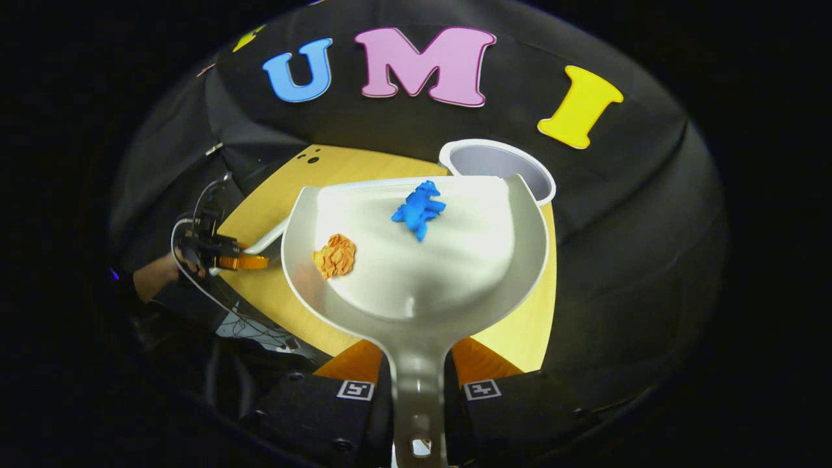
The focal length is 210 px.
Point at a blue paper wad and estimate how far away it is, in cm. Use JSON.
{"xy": [418, 208], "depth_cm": 16.8}
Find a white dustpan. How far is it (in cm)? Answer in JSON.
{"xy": [448, 260], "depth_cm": 16.2}
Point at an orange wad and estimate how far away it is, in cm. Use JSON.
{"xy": [335, 255], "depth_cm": 15.9}
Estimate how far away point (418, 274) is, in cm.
15.9
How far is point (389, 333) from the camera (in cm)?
12.2
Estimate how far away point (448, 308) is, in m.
0.144
